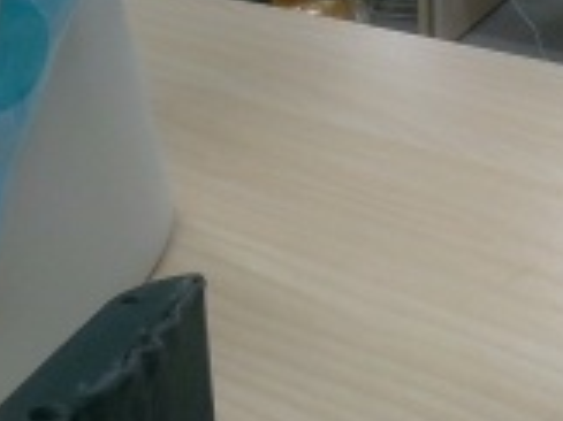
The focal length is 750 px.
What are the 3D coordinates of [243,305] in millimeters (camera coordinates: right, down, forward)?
(-15, 40, 315)

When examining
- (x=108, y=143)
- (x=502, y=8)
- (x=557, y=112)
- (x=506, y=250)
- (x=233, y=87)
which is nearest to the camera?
(x=108, y=143)

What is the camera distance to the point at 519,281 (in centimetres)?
30.0

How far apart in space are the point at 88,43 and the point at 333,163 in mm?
148

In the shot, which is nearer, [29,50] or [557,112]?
[29,50]

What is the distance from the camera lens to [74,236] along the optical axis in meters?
0.284

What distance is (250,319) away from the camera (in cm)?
30.8

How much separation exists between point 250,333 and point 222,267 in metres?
0.043

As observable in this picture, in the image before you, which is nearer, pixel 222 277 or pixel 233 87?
pixel 222 277

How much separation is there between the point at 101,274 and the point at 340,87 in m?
0.198

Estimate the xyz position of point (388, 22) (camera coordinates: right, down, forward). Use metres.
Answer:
(0.271, -0.466, 1.880)

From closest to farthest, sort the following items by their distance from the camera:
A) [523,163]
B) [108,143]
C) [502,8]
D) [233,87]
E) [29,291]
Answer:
[29,291] < [108,143] < [523,163] < [233,87] < [502,8]

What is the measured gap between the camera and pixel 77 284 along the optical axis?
291mm

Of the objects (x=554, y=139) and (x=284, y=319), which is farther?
(x=554, y=139)

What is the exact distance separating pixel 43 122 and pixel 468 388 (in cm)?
17.0

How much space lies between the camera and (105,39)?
283 millimetres

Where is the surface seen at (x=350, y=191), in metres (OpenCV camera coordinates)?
(0.034, -0.009, 0.363)

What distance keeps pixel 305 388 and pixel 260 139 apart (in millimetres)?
170

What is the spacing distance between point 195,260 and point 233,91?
144mm

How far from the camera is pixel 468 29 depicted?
73.63 inches

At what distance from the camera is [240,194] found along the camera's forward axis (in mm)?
374

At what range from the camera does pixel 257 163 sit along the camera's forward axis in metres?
0.393

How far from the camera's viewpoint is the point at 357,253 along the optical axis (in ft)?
1.075
